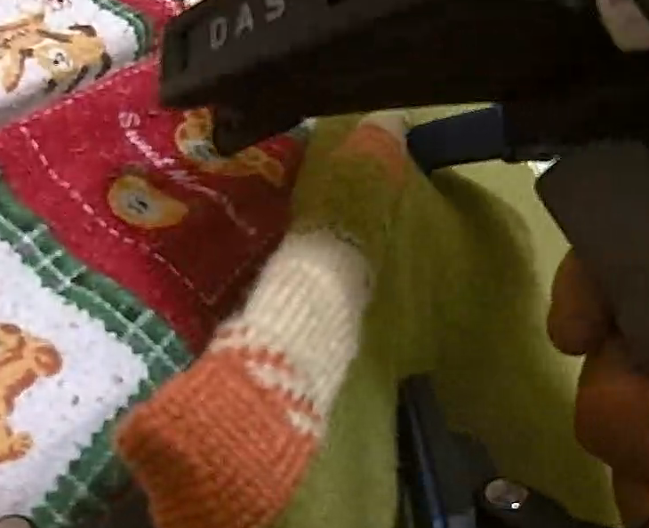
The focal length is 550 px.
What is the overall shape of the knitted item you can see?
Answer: It is long and narrow, like a tube.
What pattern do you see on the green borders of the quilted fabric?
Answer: The green borders have a plaid pattern with pale crossing lines.
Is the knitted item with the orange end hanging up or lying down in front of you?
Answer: It is lying down on the fabric.
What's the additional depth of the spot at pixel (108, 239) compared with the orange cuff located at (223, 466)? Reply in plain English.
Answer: Just about 5.6 cm.
